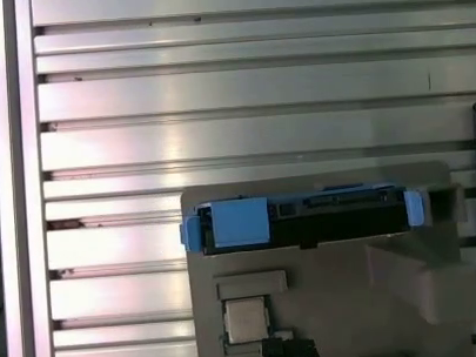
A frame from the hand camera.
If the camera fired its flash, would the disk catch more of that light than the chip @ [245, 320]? yes
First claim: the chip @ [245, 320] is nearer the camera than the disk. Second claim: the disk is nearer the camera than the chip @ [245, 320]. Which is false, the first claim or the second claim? the first claim
